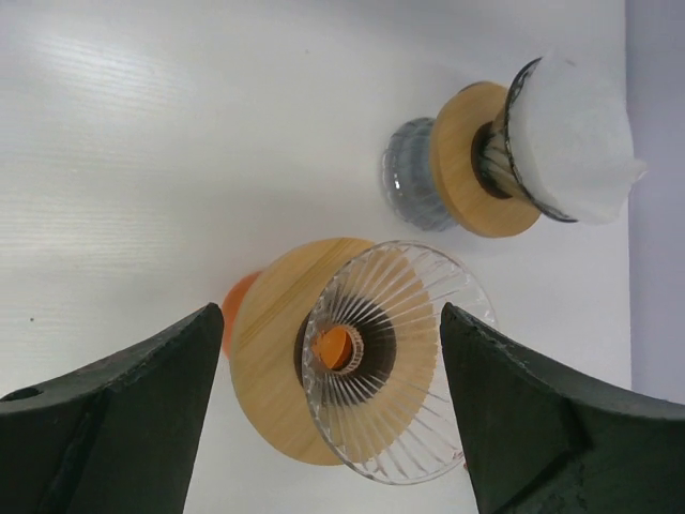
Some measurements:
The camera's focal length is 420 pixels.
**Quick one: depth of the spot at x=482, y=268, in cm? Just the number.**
45.2

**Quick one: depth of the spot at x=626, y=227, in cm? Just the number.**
57.3

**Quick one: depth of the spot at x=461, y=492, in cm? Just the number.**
42.8

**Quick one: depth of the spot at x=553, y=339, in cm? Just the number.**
49.9

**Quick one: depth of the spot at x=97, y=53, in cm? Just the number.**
29.6

